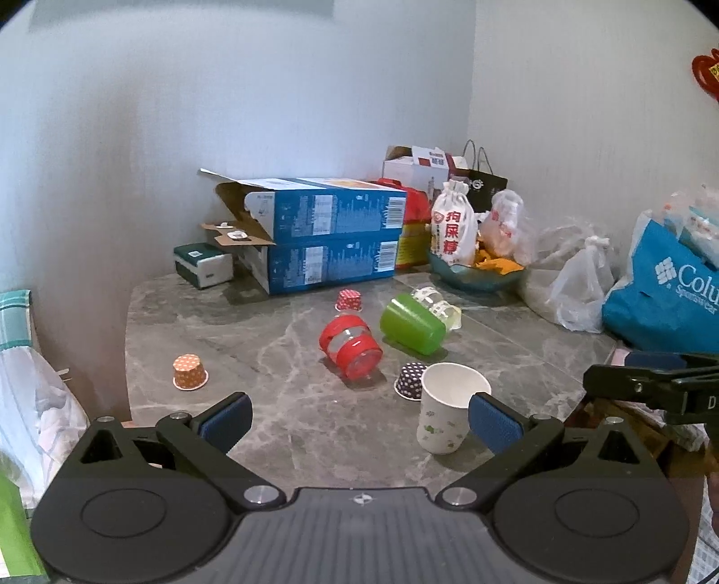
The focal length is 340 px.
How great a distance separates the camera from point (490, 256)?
29.76 inches

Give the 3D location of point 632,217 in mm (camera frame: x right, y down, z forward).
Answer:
(803, -299, 705)

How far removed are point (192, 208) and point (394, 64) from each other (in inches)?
28.60

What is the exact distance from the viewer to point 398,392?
0.416 m

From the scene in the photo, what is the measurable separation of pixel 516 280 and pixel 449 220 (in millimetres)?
206

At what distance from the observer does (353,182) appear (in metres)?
0.759

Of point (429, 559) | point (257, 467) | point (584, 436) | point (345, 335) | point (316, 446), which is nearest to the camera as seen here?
point (429, 559)

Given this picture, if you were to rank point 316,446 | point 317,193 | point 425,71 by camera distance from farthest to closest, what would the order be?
point 425,71 > point 317,193 > point 316,446

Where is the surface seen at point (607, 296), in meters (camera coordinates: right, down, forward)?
(0.555, -0.050, 0.596)

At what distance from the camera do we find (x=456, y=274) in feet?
2.263

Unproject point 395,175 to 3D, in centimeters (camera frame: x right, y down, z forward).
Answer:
(10.7, -42.6, 92.9)

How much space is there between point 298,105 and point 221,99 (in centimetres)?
20.3

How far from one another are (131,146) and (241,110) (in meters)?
0.273

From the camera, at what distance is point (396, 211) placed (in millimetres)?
710

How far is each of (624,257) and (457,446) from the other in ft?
2.638

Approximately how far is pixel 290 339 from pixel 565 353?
484mm

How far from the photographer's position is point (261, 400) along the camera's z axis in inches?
15.02

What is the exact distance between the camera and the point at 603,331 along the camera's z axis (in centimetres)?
61.9

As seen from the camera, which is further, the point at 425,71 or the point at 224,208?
the point at 425,71

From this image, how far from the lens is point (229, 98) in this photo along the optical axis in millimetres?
611

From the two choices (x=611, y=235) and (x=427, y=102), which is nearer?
(x=611, y=235)

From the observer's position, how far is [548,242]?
28.33 inches

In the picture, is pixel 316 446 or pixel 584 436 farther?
pixel 316 446
